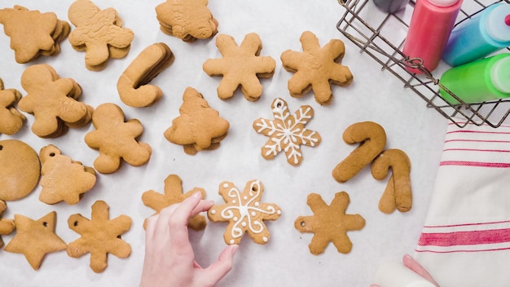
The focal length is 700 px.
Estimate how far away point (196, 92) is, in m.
0.725
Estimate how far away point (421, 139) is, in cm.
73.6
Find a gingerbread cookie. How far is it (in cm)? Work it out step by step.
Position in the image: (52, 101)
Edge pixels: (25, 69), (74, 127)
Span in the image = sqrt((74 - 25)^2 + (127 - 69)^2) = 76 px
Physical span ≈ 7.8 cm
Depth = focal length * physical span / span in the image = 700 * 7.8 / 76 = 71.8 cm
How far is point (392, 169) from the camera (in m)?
0.726
